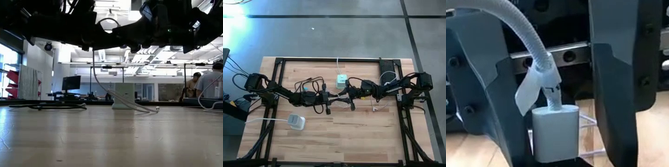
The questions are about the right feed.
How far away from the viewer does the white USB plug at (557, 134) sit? approx. 8.7 centimetres
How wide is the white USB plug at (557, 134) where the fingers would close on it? approx. 1.4 centimetres
